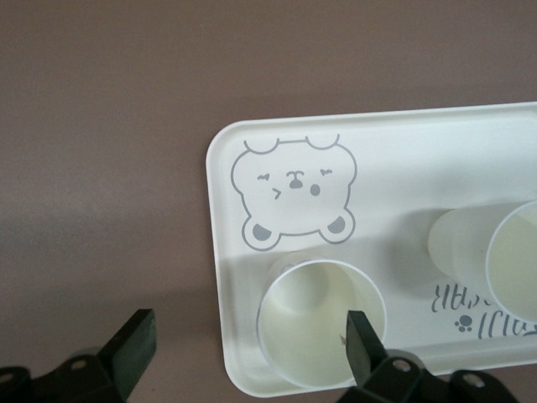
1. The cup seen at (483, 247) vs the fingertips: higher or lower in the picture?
Higher
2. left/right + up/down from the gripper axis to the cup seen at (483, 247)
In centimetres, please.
Right 14.0 cm, then up 3.3 cm
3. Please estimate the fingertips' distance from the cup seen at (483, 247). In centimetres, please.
14.9 cm
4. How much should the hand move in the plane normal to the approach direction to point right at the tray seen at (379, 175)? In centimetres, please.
Right 10.1 cm, then up 7.7 cm
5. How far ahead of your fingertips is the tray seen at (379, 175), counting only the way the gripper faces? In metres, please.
0.115 m
